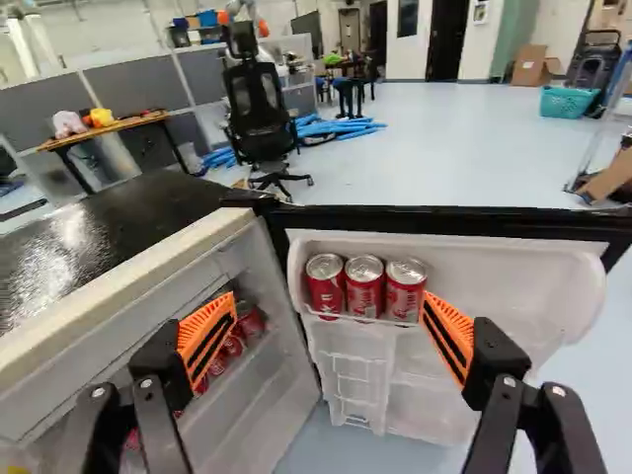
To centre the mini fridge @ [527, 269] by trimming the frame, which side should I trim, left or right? left
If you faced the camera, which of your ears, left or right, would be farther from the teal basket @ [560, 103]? right
